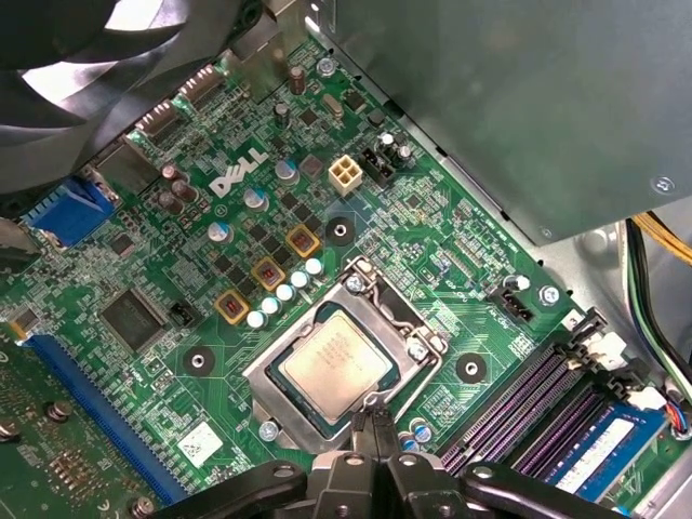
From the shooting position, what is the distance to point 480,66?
0.13 metres

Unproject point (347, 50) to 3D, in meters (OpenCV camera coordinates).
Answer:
(0.001, -0.095, 0.188)

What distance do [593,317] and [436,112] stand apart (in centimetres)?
9.9

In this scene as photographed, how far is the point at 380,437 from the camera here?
5.15 inches

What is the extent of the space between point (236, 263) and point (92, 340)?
0.06 meters

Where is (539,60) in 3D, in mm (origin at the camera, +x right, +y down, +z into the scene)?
(51, -54, 112)

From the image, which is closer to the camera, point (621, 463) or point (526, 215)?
point (621, 463)

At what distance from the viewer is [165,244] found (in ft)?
0.56

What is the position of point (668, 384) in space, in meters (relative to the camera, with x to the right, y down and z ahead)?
(0.130, 0.048, 0.170)

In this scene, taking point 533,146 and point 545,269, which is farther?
point 545,269

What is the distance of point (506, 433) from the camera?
16.0 centimetres

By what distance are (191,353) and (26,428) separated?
5.5cm

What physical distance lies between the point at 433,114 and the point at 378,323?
0.285 feet

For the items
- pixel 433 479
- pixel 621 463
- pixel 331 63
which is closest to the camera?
pixel 433 479

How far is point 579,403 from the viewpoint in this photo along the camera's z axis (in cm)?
16.1

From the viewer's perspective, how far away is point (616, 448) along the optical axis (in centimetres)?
14.2

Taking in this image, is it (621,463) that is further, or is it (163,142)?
(163,142)

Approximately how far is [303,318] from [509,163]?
0.10m

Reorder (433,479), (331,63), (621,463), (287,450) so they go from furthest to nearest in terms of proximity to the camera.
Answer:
(331,63), (287,450), (621,463), (433,479)

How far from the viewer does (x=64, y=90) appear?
0.391 ft

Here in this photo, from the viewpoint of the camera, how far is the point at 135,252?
0.555 ft

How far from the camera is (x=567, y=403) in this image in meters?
0.16

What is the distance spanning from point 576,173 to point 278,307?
11.2cm
